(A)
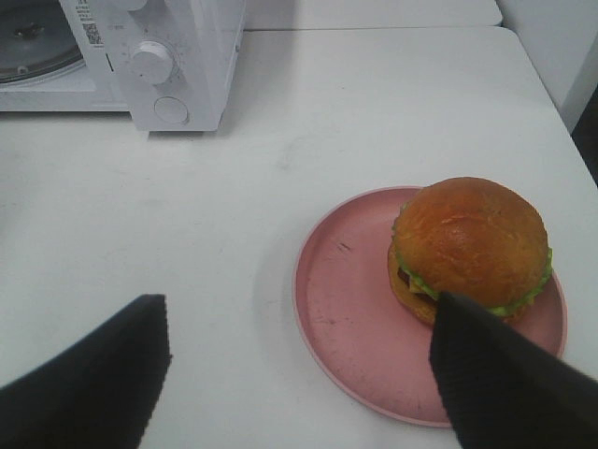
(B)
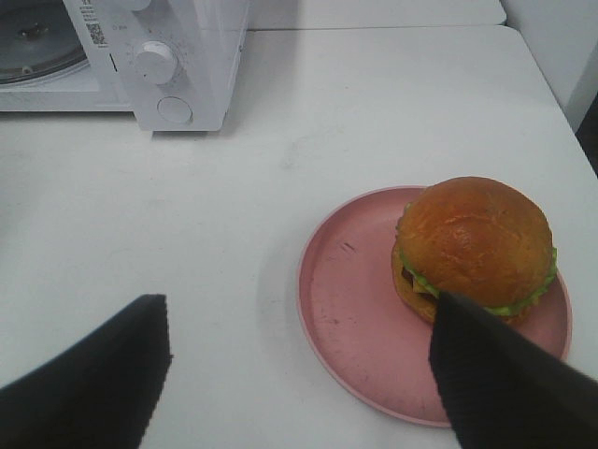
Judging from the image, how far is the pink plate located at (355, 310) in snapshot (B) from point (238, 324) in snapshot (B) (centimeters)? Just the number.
9.7
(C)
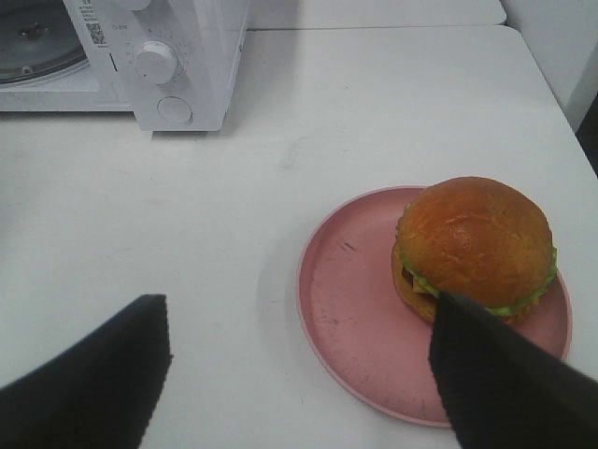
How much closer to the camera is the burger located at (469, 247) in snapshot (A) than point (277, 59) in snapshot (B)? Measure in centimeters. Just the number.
33.9
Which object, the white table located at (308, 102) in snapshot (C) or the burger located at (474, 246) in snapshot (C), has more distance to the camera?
white table
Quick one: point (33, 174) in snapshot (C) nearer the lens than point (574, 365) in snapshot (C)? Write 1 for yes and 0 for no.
0
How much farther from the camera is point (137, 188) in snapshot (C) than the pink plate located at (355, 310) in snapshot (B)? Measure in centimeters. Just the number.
11.1
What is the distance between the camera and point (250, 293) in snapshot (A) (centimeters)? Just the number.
40.4
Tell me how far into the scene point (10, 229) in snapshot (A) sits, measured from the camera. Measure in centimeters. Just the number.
46.2
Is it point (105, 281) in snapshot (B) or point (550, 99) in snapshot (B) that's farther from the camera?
point (550, 99) in snapshot (B)
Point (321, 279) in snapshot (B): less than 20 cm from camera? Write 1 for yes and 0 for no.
0
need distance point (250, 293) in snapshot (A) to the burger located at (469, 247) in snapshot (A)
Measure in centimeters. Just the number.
18.8
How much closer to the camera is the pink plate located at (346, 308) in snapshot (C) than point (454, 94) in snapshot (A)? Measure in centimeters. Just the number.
19.4
